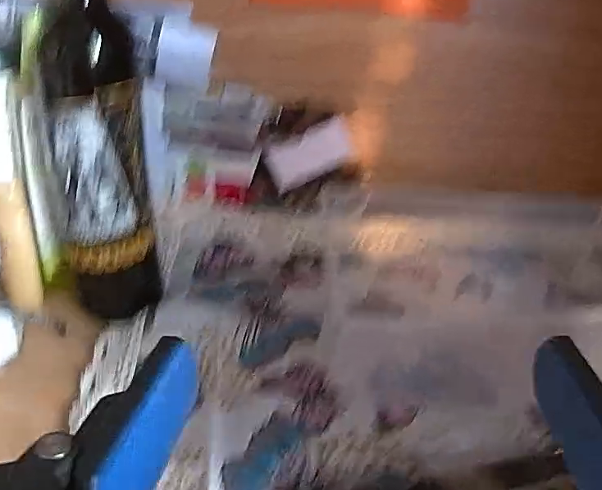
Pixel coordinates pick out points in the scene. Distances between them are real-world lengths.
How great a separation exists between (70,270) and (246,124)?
0.545ft

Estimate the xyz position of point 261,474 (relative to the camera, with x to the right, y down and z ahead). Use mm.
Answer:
(-23, 116, 236)

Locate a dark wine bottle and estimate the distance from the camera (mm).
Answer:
[101, 115], 271 mm

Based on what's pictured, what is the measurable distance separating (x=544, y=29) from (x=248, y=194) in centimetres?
34.0

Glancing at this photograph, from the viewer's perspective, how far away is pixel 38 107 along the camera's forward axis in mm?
274

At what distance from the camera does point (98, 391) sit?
28.0 centimetres

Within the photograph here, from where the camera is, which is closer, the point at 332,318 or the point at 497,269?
the point at 332,318

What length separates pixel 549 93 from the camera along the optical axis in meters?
0.471

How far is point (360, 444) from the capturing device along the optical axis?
0.839 ft

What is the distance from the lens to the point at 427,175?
508 millimetres

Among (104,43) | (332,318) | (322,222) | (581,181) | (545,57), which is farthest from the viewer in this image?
(581,181)

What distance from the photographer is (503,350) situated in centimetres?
32.3

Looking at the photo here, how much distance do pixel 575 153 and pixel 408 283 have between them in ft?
0.929

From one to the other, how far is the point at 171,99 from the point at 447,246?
0.887 feet

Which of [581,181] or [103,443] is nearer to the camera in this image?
[103,443]

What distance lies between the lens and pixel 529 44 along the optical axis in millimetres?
444

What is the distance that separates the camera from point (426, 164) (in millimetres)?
502

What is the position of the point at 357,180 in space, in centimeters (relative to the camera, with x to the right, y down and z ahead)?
(5.0, -5.8, 45.1)
